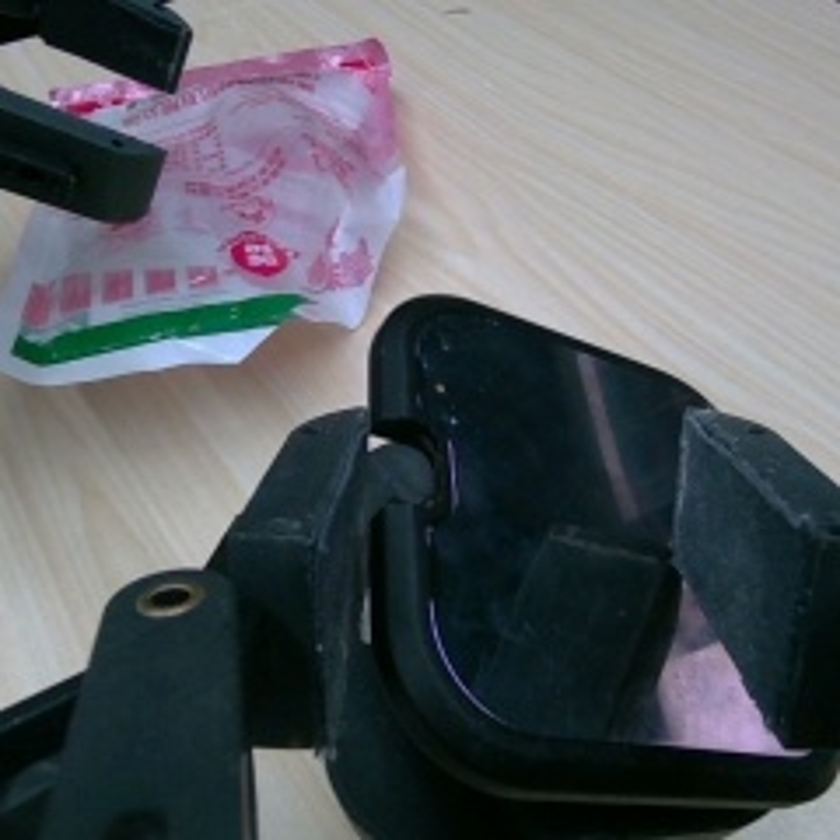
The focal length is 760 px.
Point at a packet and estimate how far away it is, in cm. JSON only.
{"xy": [159, 292], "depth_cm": 23.4}
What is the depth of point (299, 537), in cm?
7.0
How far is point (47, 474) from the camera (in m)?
0.239
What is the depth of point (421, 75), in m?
0.408
